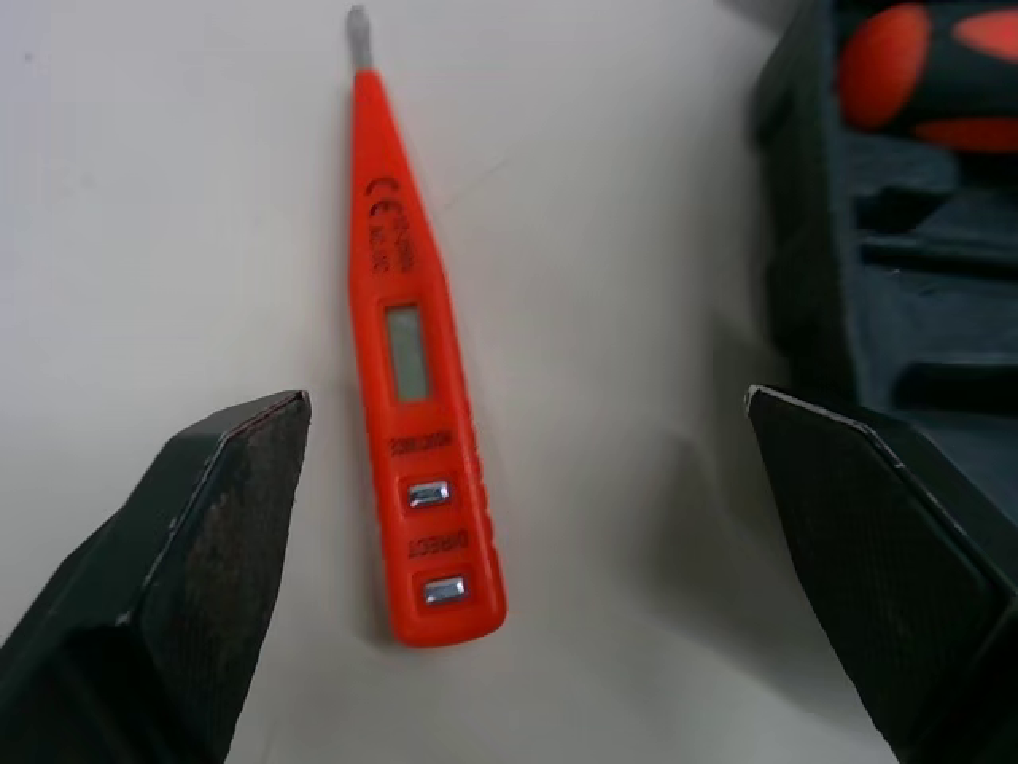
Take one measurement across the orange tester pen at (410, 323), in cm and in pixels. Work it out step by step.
Actual span ≈ 1.7 cm
Edge pixels: (354, 333), (452, 317)
Span in the image = √((452 - 354)² + (333 - 317)²) = 99 px
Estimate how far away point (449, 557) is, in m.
0.099
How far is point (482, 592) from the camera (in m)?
0.098
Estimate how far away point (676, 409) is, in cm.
11.0
